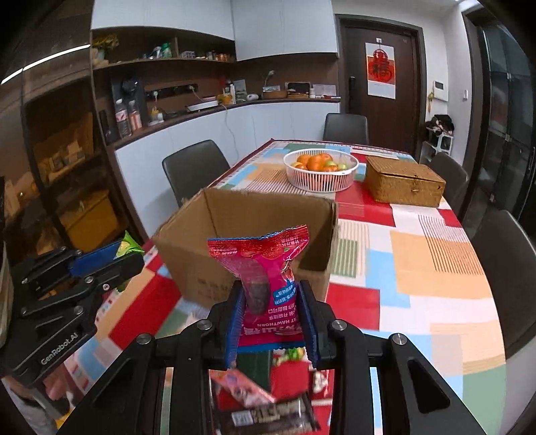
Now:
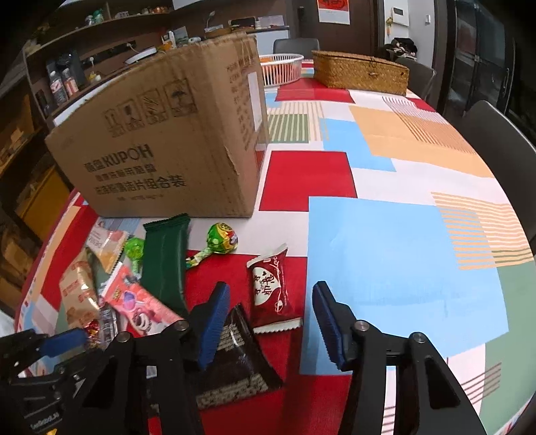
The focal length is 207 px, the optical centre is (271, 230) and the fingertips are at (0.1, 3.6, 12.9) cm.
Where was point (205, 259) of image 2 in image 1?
[284, 362]
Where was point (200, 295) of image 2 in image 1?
[282, 385]
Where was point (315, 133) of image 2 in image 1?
[361, 265]
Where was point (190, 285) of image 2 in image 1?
[275, 377]
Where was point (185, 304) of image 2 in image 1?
[271, 387]
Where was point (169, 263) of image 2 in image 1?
[261, 360]
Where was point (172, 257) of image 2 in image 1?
[264, 357]
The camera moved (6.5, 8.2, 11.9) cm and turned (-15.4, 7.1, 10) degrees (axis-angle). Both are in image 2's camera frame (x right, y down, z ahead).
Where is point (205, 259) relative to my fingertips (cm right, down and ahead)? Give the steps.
Same point in image 1: (284, 362)
Lens distortion: too large to triangulate
Depth by eye ≈ 17.1 cm
Right of the camera ≈ -5.7 cm
Down from the camera ≈ 2.5 cm
Offset = (right, down, depth) − fingertips = (-5.7, 2.5, 17.1) − (0.1, 3.6, 12.9) = (-5.8, -1.1, 4.2) cm
Between the fingers? no
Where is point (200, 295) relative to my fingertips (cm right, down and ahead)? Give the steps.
Same point in image 1: (282, 385)
Lens distortion: too large to triangulate
Depth by eye ≈ 15.2 cm
Right of the camera ≈ -5.6 cm
Down from the camera ≈ 5.1 cm
Offset = (right, down, depth) − fingertips = (-5.6, 5.1, 15.2) − (0.1, 3.6, 12.9) = (-5.7, 1.5, 2.3) cm
Between the fingers? no
